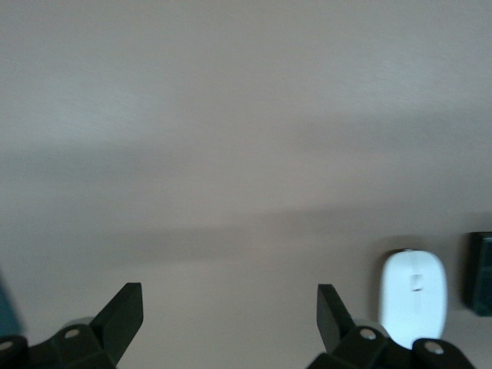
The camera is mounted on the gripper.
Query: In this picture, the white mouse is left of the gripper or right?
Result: right
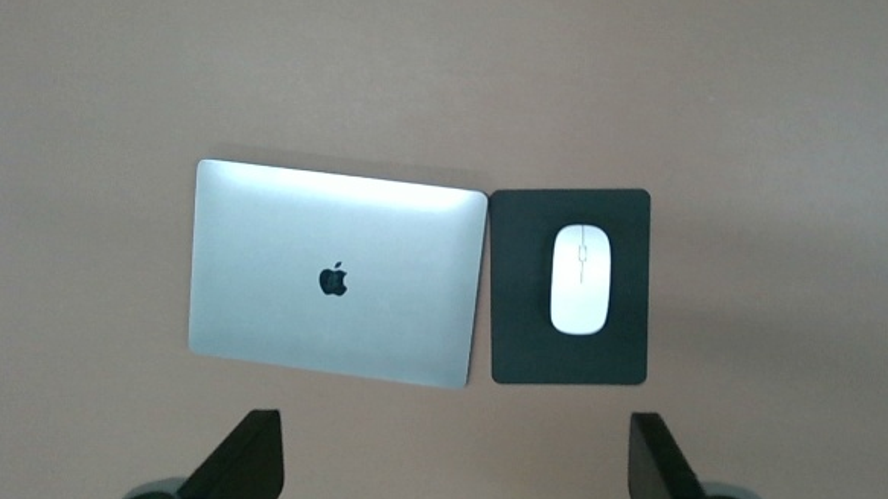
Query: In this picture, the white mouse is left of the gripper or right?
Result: right
